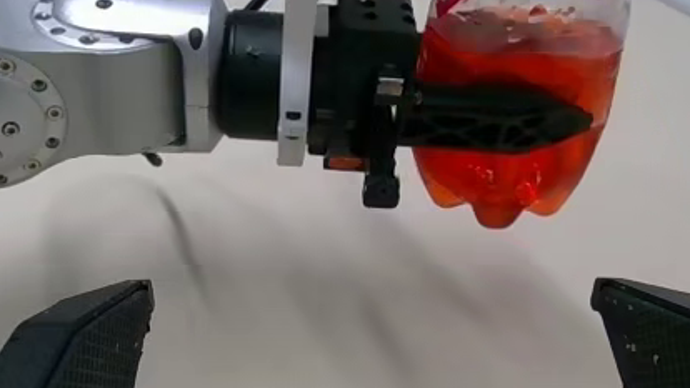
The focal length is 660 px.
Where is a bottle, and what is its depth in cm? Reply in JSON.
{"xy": [534, 0], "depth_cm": 22.7}
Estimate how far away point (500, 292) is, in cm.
33.6
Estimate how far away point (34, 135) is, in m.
0.23
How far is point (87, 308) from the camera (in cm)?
8.3
